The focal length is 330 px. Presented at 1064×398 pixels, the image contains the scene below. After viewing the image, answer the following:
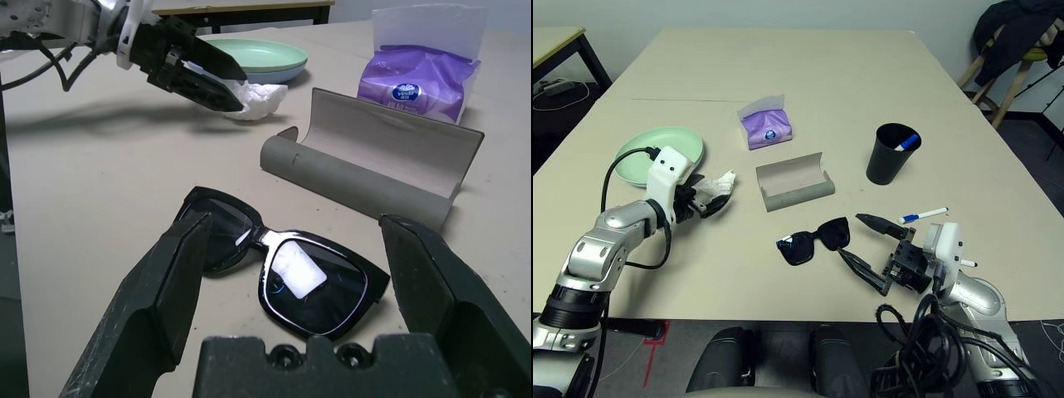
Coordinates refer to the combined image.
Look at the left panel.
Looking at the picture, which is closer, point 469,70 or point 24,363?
point 24,363

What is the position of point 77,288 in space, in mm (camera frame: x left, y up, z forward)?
(102, -50, 175)

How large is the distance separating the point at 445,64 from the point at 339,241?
10.33 inches

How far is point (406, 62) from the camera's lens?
0.37 m

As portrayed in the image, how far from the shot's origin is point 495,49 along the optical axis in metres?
0.74

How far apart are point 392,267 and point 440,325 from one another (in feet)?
0.10

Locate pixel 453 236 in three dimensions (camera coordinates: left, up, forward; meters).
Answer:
(-0.132, -0.027, 0.226)

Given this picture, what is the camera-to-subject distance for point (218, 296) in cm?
17.8

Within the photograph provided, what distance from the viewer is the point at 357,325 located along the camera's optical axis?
166mm

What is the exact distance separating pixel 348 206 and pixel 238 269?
0.326 feet

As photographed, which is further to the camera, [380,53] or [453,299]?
[380,53]

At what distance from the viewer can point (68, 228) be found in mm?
212

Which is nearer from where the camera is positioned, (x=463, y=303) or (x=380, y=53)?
(x=463, y=303)

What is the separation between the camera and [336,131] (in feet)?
1.02

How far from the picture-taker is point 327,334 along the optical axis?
15.6 centimetres

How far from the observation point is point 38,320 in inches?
6.22

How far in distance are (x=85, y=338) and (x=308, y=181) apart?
0.583 ft
